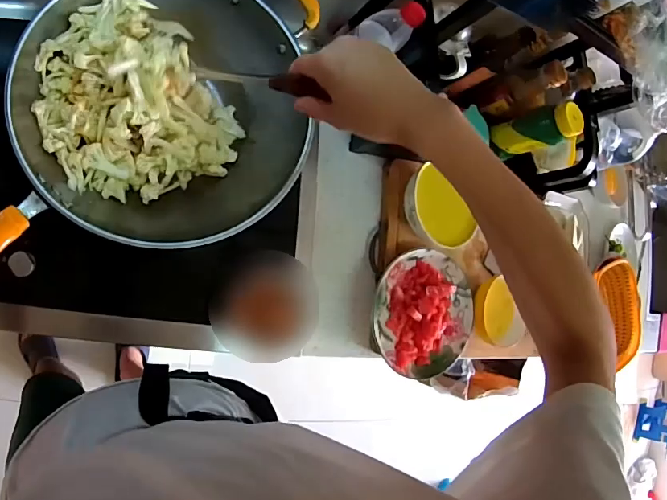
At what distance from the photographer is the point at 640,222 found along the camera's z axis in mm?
1190

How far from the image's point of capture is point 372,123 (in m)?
0.35

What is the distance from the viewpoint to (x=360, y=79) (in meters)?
0.35

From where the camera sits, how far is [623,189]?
1183mm

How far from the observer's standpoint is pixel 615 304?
1.12 m

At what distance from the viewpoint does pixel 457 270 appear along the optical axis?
0.83 metres

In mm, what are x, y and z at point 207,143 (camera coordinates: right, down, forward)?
(-150, -131, 576)

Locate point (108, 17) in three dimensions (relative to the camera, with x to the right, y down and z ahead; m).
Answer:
(-0.245, -0.276, 0.486)

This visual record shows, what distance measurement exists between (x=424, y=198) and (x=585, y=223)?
0.51 m

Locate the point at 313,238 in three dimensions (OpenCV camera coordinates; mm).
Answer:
(-31, -18, 762)

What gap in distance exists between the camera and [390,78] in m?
0.35

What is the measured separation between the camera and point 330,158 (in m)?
0.80

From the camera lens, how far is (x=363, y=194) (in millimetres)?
814

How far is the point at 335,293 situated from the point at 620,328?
83.1 centimetres
